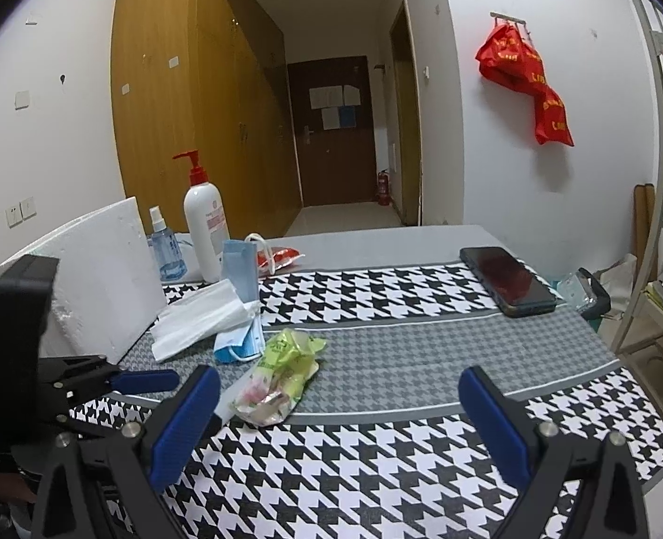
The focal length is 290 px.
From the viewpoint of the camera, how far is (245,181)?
192.2cm

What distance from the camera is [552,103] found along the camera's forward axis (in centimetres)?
83.8

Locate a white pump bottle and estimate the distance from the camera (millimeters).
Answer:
(204, 227), 372 millimeters

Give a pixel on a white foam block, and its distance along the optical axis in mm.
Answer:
(102,275), 241 mm

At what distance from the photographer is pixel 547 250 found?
4.055ft

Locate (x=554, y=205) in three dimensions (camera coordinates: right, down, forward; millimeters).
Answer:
(1140, -346, 1129)

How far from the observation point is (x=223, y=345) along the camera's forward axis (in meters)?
0.245

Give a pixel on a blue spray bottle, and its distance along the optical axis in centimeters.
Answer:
(164, 250), 42.4 centimeters

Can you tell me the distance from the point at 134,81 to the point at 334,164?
282.6cm

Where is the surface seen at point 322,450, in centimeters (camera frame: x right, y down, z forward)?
(-0.6, 11.8, 16.2)

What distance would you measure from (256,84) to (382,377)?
258.0cm

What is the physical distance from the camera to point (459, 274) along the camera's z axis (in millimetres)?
352

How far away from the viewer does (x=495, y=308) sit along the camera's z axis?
27.5 cm

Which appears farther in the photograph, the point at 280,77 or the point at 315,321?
the point at 280,77

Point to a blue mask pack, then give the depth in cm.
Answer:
[239, 268], 29.2 cm

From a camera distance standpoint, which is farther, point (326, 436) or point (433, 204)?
point (433, 204)

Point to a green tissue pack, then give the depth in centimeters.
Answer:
(282,374), 19.2 centimeters

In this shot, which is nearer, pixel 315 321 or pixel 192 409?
pixel 192 409

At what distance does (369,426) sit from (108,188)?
1750 mm

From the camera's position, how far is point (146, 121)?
1.179 meters

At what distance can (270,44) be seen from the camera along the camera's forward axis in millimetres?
2341

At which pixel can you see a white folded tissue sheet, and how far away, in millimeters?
[197,316], 281 millimeters

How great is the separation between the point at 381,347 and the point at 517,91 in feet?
4.354
